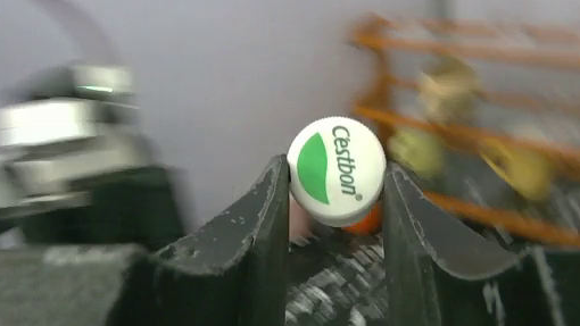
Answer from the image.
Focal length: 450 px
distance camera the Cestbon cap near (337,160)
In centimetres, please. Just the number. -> 13.6
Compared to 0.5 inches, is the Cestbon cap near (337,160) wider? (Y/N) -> Y
